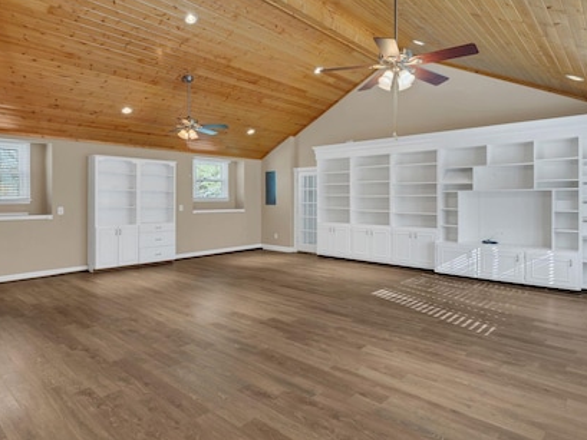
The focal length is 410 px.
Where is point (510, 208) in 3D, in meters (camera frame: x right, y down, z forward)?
(3.46, -0.19, 6.45)

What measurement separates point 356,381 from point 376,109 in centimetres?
648

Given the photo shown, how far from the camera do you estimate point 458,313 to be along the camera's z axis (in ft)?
15.9

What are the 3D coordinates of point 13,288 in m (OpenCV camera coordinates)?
(-4.15, 1.01, 6.30)

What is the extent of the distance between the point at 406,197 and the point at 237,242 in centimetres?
443

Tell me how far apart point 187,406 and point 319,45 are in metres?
5.33

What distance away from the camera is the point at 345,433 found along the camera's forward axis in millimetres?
2465

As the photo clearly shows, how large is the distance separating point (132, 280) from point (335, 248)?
4063 millimetres

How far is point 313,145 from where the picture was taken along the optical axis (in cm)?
954

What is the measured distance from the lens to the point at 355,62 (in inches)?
273

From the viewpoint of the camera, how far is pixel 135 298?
18.6 ft

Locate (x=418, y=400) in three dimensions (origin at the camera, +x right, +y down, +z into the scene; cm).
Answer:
(85, 122, 283)

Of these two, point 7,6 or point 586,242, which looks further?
point 586,242

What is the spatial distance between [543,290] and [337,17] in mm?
4725

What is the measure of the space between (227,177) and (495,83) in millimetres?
6370

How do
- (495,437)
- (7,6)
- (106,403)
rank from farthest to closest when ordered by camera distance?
(7,6), (106,403), (495,437)

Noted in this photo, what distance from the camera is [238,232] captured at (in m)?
10.3

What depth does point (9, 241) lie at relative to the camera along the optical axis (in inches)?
265

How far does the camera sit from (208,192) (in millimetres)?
10021

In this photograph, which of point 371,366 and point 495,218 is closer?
point 371,366

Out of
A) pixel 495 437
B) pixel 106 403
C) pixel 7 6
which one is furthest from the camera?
pixel 7 6

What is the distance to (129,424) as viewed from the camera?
2606mm
